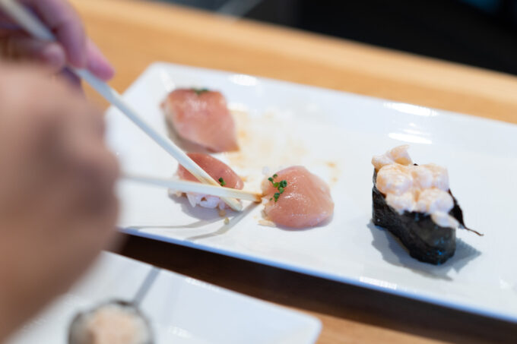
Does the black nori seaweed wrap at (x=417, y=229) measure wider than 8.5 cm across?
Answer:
no
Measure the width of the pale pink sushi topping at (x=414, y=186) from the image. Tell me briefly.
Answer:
I'd estimate 2.8 cm.
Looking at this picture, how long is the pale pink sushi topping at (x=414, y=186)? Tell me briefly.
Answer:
5.1 cm or so.
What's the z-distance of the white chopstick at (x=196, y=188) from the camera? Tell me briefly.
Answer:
Roughly 38.8 cm from the viewpoint.
